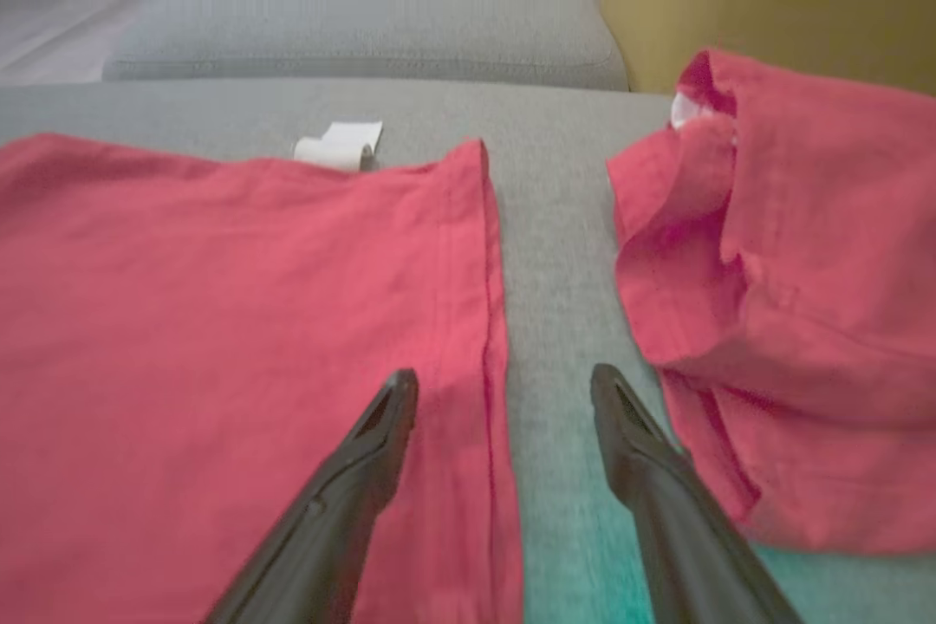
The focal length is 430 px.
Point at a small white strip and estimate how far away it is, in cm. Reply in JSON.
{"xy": [340, 144], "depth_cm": 18.7}
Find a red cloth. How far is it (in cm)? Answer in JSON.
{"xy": [202, 347], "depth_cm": 11.9}
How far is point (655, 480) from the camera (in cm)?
7.4
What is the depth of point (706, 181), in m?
0.124
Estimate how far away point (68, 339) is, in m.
0.118
